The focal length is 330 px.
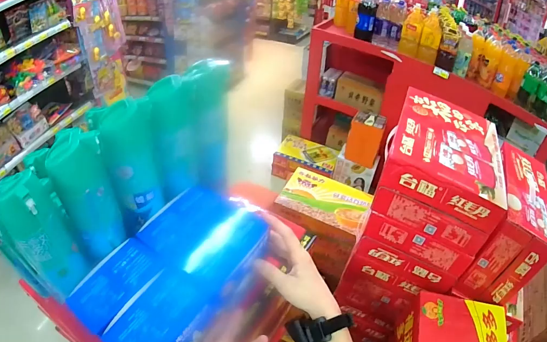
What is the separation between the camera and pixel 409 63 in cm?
168.8

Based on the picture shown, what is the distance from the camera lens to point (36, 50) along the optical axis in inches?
59.69

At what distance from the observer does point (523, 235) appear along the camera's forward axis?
1.384 ft

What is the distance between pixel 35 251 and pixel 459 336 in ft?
2.139

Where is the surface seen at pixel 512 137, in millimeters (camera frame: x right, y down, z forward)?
(1608, -298, 1806)

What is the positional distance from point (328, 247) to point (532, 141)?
5.913ft

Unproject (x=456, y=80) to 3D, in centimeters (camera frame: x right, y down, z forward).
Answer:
(107.1, -56.4, 168.7)

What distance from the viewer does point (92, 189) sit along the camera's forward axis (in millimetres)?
349

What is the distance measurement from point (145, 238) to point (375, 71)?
2095mm

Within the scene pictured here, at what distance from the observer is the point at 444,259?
0.509 m

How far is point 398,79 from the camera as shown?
1.759 metres

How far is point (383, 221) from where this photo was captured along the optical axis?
1.750 ft

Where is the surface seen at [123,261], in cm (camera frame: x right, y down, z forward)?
(-19.5, 11.4, 39.0)

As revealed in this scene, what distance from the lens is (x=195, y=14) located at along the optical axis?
2486mm

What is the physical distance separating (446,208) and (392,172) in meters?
0.102

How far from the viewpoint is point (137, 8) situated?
8.985ft
